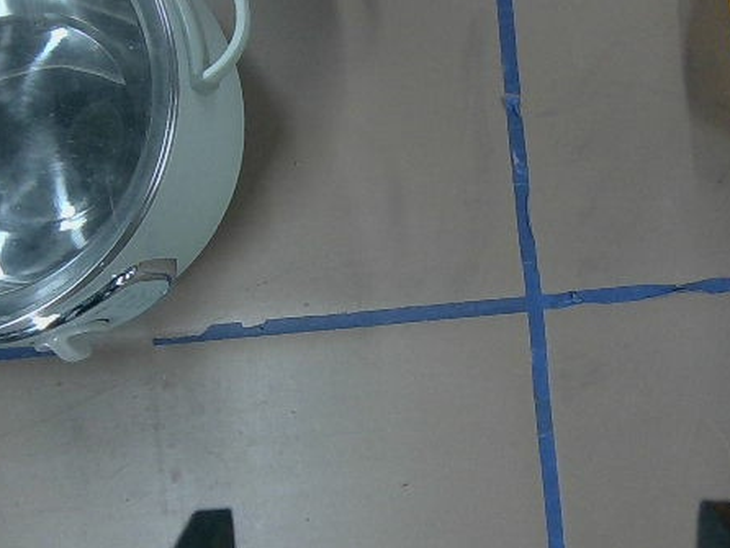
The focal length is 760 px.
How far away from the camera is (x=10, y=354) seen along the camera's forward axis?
519mm

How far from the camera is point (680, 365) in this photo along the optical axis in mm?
471

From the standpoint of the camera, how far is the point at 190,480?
1.669 ft

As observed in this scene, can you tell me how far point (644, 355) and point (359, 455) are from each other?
193mm

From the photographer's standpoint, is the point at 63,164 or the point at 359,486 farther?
the point at 359,486

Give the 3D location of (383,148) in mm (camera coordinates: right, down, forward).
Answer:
(12, -82, 487)

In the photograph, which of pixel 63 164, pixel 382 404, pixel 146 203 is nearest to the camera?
pixel 146 203

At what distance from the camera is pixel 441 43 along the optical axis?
48.0cm

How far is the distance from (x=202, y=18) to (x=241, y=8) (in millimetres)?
37

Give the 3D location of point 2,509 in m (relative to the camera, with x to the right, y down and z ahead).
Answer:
(-0.240, 0.156, 0.524)

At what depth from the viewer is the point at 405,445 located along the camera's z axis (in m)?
0.49

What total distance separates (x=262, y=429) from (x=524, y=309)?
7.35 inches

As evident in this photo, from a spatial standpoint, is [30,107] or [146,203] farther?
[30,107]

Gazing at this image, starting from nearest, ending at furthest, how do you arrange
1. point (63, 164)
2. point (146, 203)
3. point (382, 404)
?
point (146, 203) < point (63, 164) < point (382, 404)

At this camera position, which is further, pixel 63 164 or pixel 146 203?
pixel 63 164

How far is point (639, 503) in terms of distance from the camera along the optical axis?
0.48 m

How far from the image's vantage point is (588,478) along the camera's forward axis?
1.576ft

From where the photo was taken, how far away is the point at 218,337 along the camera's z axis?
0.50m

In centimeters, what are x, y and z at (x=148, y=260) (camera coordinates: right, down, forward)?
(-11.4, -0.7, 40.8)

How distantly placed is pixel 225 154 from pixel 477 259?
170 mm

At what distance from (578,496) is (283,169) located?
0.28 metres

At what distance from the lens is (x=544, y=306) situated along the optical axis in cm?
47.9

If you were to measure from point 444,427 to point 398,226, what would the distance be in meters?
0.13
